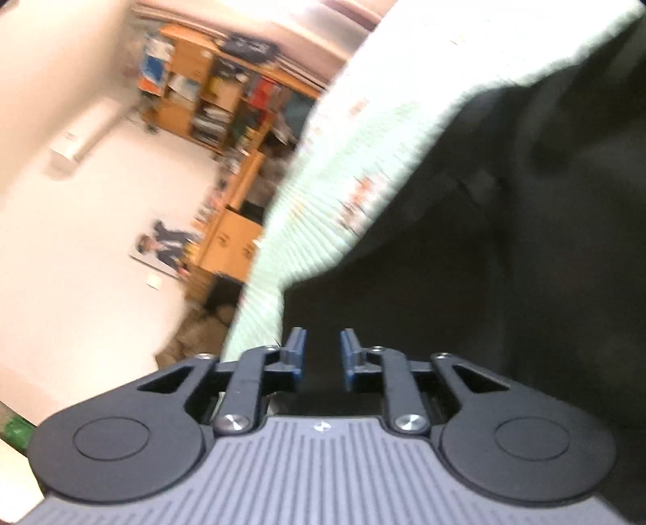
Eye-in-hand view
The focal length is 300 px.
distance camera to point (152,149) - 2.3 metres
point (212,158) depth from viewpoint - 2.6 metres
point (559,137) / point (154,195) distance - 2.5 metres
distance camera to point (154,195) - 2.1 metres
